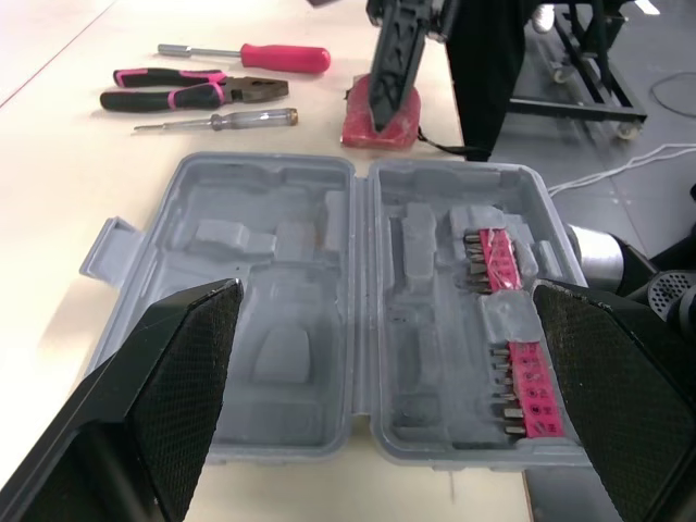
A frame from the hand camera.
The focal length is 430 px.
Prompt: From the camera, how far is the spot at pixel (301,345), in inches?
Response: It's roughly 8.5 in from the lens.

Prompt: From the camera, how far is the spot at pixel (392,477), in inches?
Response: It's roughly 7.2 in from the lens.

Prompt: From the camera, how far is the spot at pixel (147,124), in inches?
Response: It's roughly 13.6 in from the lens.

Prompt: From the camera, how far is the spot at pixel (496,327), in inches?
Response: It's roughly 8.7 in from the lens.

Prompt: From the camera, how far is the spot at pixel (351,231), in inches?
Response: It's roughly 10.0 in from the lens.

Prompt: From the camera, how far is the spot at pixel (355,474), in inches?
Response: It's roughly 7.2 in from the lens.

